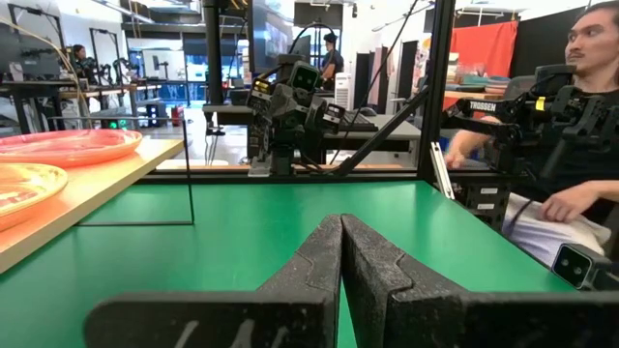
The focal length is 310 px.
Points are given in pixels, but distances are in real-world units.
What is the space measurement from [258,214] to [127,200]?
0.914 ft

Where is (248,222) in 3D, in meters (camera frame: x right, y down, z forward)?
(-0.111, 0.080, 0.546)

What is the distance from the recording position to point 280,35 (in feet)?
4.081

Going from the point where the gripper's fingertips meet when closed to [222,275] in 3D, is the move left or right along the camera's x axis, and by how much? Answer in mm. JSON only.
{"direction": "left", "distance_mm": 125}

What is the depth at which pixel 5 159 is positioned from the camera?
1.013 ft

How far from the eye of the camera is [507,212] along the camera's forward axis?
2.853 feet

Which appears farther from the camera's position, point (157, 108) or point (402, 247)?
point (157, 108)

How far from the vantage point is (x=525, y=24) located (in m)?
3.322

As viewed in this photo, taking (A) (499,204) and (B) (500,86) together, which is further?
(B) (500,86)

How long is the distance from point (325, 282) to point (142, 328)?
3.4cm

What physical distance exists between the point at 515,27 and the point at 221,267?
163.20 inches

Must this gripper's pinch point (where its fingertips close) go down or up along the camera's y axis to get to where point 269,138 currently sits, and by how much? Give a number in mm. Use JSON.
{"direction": "up", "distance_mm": 109}

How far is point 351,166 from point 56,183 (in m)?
0.600

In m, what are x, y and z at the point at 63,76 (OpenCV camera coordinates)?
(-2.765, -1.116, 3.446)

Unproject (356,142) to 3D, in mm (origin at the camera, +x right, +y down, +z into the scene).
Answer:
(151, -117, 1062)

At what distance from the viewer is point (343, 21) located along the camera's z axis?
5.088 metres

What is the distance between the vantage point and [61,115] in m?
3.452

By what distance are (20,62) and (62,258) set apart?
3.874 m

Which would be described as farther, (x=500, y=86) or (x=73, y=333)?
(x=500, y=86)

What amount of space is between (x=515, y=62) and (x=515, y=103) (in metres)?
3.363

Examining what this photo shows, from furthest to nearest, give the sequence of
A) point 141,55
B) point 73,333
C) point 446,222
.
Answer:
point 141,55 > point 446,222 > point 73,333

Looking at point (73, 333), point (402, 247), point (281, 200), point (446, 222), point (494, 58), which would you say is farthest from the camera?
point (494, 58)

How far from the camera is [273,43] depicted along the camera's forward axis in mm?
1150

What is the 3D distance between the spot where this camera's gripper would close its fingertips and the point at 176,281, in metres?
0.349

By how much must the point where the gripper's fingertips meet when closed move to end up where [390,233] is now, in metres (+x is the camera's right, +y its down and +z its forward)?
(0.118, 0.073, 0.404)

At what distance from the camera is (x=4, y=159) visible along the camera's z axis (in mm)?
308

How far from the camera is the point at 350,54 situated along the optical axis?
205.20 inches
